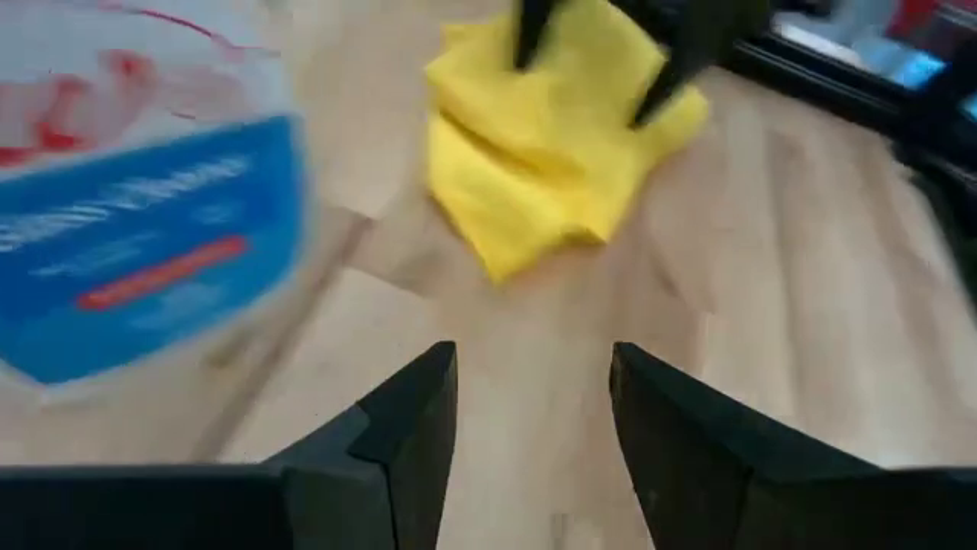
> If a vertical line through the gripper splits the frame and I delete the piece holding the spray bottle located at (138, 229), is it the left or right piece that gets deleted?
Left
> Which direction in the camera image, left or right, would you advise sending the gripper so it ends up farther from the spray bottle located at (138, 229)?
Right
